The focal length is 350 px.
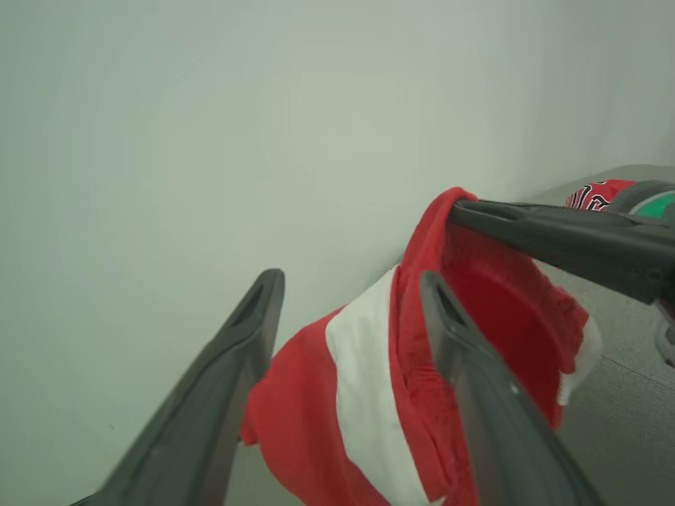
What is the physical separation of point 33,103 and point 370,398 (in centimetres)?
46.6

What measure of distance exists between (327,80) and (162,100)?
234mm

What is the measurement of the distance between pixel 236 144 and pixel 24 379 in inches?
16.83

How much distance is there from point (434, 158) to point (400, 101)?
146 millimetres

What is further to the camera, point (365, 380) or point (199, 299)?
point (199, 299)

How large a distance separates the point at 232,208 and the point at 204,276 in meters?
0.113

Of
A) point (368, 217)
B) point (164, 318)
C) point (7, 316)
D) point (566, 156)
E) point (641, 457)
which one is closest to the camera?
point (641, 457)

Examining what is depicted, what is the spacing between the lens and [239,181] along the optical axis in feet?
1.666

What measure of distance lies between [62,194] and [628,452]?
0.715 m

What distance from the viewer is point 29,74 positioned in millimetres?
356

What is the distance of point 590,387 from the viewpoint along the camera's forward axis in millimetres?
376

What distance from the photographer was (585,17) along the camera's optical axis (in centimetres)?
77.5

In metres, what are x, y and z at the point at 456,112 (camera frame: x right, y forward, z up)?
(0.237, 0.678, 0.279)

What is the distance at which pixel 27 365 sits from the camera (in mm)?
437

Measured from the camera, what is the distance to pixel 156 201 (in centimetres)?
46.1

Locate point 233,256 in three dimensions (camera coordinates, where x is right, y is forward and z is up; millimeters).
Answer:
(-162, 543, -5)

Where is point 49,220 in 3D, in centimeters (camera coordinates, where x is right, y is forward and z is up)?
(-34.2, 40.5, 3.9)

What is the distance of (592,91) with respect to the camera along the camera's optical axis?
90.5cm

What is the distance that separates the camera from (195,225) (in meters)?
0.497

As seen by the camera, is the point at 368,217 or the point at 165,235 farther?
the point at 368,217

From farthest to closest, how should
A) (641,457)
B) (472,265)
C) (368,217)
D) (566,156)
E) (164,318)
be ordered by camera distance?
(566,156)
(368,217)
(164,318)
(641,457)
(472,265)

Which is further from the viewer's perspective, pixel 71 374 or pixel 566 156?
pixel 566 156

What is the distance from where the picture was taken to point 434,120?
2.151ft
